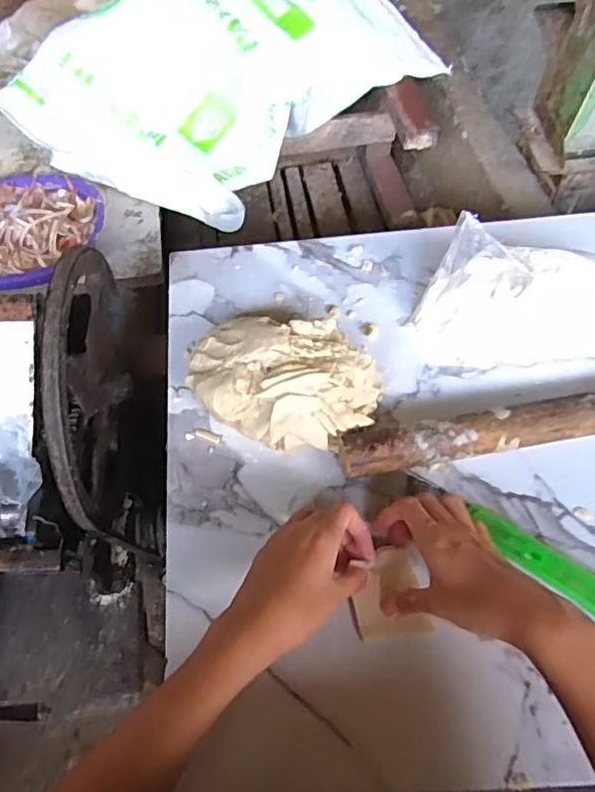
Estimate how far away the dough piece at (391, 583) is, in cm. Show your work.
Edge pixels: (392, 547), (392, 638)
True span ~ 6.8 cm
Apparent span = 638 - 547 = 91 px
Focal length ~ 580 px
Depth = focal length * true span / apparent span = 580 * 6.8 / 91 = 43.3 cm
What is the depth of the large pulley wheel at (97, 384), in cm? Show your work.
Edge pixels: (77, 247), (107, 542)
True span ~ 28.0 cm
Apparent span = sqrt((107 - 77)**2 + (542 - 247)**2) = 297 px
Depth = focal length * true span / apparent span = 580 * 28.0 / 297 = 54.7 cm
